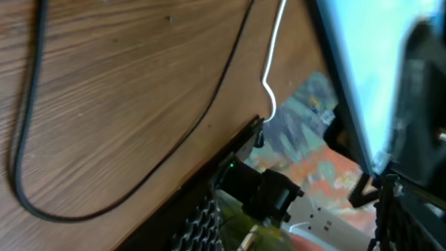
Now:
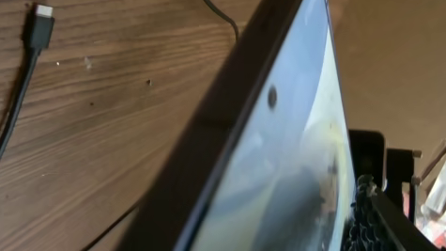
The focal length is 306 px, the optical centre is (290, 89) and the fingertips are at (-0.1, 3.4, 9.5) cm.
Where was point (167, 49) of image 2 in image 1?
out of view
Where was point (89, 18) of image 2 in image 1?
out of view
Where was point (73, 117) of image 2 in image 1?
[99, 53]
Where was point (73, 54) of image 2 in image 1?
out of view
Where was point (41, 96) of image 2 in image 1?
[62, 28]
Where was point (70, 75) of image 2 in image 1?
[88, 6]
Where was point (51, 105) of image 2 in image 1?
[74, 39]
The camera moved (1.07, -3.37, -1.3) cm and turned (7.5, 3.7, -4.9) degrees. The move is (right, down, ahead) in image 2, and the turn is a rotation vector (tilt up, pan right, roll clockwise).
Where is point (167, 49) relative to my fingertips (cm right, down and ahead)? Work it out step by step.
In image 1: out of view, so can't triangulate
Depth by eye ≈ 30.7 cm
Right of the camera = (x - centre x) × depth / focal length = (167 - 290) × 30.7 / 306 = -12.3 cm
Down from the camera = (y - centre y) × depth / focal length = (49 - 89) × 30.7 / 306 = -4.0 cm
From the fingertips = (right, down, depth) - fingertips = (-12.3, -4.0, 30.7) - (-0.1, 3.4, 9.5) = (-12.2, -7.4, 21.2) cm
Between the fingers? no
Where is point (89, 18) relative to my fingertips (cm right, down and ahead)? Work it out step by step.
In image 1: out of view, so can't triangulate
Depth by eye ≈ 21.7 cm
Right of the camera ≈ -14.4 cm
Down from the camera ≈ -5.1 cm
From the fingertips = (right, down, depth) - fingertips = (-14.4, -5.1, 21.7) - (-0.1, 3.4, 9.5) = (-14.3, -8.5, 12.2) cm
Between the fingers? no
